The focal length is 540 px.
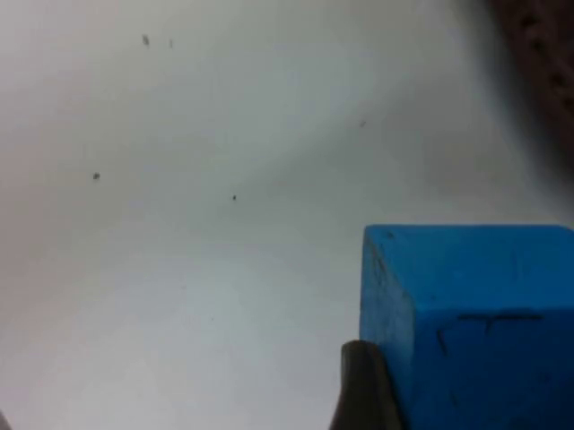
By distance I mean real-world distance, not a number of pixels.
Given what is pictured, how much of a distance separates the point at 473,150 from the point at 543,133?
5.2cm

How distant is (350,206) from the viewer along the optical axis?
27.6 cm

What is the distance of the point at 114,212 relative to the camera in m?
0.265

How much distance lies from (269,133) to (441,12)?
10.5 cm

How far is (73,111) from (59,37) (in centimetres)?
3.5

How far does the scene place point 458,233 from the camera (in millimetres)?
122

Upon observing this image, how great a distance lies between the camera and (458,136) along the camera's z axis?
279mm

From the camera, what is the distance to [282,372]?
0.276 meters

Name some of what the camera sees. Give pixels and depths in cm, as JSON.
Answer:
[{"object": "white table", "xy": [179, 224], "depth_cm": 26.8}, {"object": "blue cube", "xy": [471, 327], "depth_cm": 8.5}]

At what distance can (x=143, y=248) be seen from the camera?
26.7 cm

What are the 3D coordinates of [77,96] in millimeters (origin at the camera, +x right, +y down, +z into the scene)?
(-99, -64, 261)

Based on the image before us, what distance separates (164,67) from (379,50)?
0.106 m

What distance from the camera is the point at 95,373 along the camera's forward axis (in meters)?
0.268

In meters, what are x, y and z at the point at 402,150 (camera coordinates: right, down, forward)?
(0.059, -0.041, 0.277)

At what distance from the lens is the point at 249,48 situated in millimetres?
267
